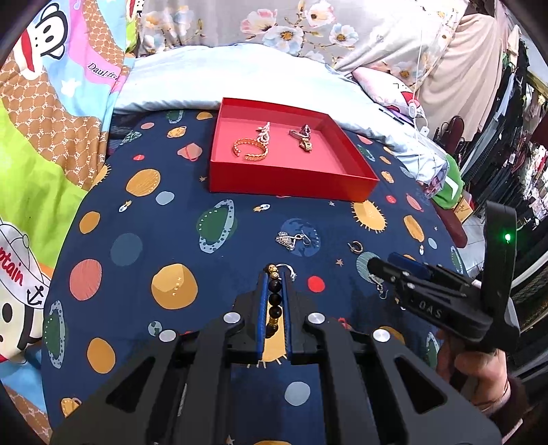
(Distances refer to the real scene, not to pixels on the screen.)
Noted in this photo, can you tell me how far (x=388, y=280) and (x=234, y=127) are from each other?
37.0 centimetres

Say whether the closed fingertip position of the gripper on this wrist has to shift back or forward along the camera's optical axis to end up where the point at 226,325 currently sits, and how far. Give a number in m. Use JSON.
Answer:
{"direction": "back", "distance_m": 0.055}

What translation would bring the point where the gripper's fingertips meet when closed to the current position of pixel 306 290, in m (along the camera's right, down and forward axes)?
(0.034, 0.037, 0.081)

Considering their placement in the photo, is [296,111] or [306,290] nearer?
[306,290]

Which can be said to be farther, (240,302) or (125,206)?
(125,206)

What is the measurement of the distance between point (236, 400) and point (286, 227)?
19.8cm

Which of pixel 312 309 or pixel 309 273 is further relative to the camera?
pixel 309 273

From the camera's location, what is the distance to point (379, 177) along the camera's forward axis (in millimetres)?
398

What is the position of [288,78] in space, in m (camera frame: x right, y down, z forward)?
(0.052, -0.529, 0.645)

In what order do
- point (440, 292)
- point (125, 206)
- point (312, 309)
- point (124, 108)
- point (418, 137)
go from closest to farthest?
point (312, 309)
point (440, 292)
point (125, 206)
point (124, 108)
point (418, 137)

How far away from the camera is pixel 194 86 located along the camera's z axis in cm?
41.6

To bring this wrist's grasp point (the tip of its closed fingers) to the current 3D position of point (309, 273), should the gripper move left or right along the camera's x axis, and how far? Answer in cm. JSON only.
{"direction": "right", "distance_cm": 3.9}

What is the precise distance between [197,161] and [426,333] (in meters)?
0.416

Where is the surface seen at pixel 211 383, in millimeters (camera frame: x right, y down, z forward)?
(-18, 47, 46)

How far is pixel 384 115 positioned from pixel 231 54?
0.771 meters

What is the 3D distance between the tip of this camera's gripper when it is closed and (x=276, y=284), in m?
0.012

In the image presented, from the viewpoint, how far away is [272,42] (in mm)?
851

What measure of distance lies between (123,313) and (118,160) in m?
0.250

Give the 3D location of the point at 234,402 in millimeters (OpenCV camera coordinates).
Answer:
(-33, 150, 126)

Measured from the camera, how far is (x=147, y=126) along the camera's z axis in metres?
0.344

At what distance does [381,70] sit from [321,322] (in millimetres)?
1443

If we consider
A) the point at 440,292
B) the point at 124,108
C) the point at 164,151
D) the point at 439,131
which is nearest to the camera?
the point at 440,292

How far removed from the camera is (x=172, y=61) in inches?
22.88

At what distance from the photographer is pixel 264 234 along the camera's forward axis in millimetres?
243

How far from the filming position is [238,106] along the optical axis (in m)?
0.388

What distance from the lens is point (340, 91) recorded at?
2.488ft

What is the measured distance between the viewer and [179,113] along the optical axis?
0.383 m
